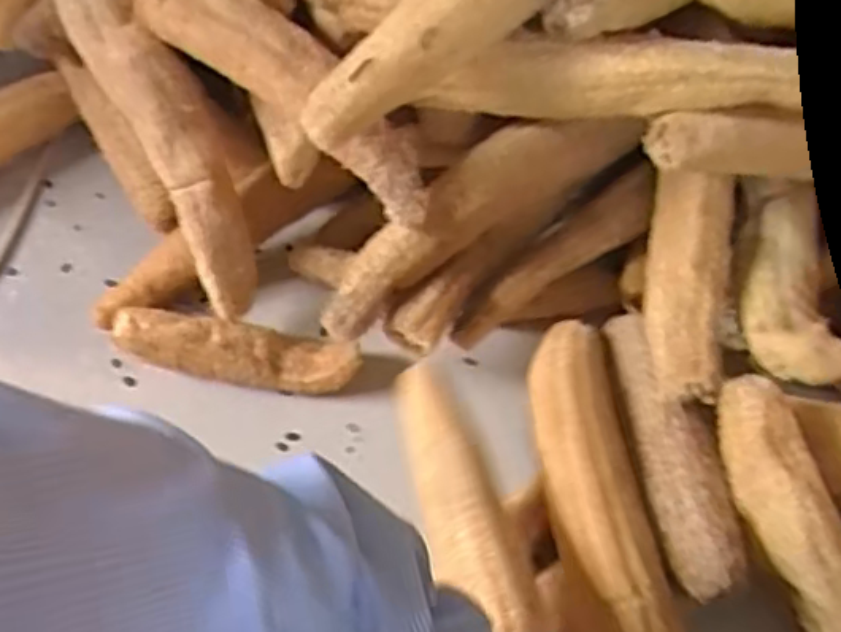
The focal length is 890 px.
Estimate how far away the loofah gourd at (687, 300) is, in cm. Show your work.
Edges: (695, 172), (676, 400)
Physical size: about 19.3 cm
Apparent size = sqrt((695 - 676)^2 + (400 - 172)^2) = 229 px
Depth = focal length * physical size / apparent size = 890 * 19.3 / 229 = 75.0 cm
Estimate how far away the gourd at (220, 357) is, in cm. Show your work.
Edges: (110, 328), (355, 374)
Physical size: about 23.6 cm
Apparent size = sqrt((355 - 110)^2 + (374 - 328)^2) = 249 px
Depth = focal length * physical size / apparent size = 890 * 23.6 / 249 = 84.4 cm
